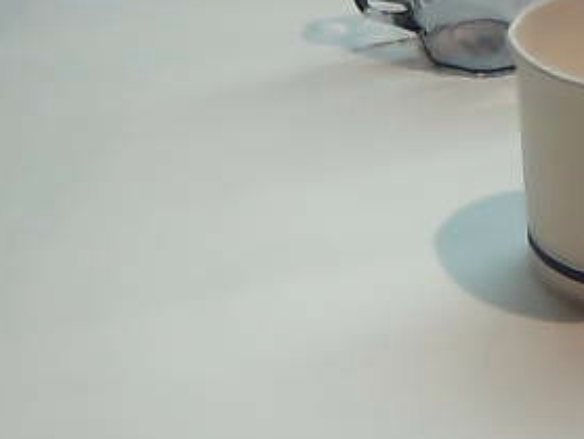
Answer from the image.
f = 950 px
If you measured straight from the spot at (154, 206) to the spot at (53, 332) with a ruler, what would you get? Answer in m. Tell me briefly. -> Going straight from the spot at (154, 206) to the spot at (53, 332) covers 0.076 metres.
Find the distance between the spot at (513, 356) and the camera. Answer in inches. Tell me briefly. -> In camera coordinates, the spot at (513, 356) has a depth of 11.8 inches.
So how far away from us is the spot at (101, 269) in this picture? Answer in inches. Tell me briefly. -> The camera sees the spot at (101, 269) at a depth of 13.8 inches.
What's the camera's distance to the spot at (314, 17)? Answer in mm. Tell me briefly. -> In camera coordinates, the spot at (314, 17) has a depth of 518 millimetres.
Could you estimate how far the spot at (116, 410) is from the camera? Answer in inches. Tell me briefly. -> Measured from the camera, the spot at (116, 410) is 11.5 inches away.
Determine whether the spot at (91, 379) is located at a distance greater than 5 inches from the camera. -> yes
